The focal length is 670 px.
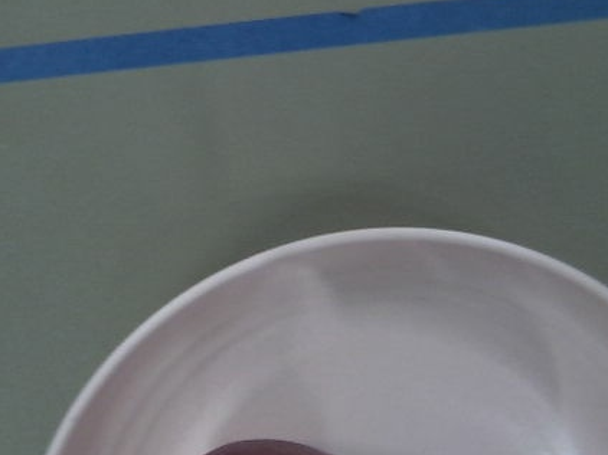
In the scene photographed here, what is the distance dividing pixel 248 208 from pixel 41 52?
7.6cm

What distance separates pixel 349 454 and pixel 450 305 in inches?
2.10

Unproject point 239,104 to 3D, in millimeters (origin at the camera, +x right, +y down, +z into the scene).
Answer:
(-19, -36, 198)

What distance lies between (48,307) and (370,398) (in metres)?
0.101

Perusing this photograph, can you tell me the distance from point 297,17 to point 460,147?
0.199 ft

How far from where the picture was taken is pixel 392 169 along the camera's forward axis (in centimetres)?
20.0

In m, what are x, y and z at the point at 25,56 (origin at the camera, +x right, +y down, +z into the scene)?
(-0.082, -0.050, 0.196)

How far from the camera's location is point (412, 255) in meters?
0.177

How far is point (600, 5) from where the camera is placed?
0.200 m

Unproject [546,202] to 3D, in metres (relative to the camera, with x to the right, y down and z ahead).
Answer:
(0.071, -0.007, 0.201)

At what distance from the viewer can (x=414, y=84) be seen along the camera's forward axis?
19.9 cm

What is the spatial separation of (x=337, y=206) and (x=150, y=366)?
7.1 cm

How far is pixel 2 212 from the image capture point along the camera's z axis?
0.198 meters

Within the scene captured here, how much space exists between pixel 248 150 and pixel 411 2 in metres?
0.063

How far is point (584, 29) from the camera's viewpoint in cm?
20.0

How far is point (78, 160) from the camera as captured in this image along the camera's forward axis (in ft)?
0.648

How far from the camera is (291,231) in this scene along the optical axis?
200 mm

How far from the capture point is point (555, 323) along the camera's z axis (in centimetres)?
18.6
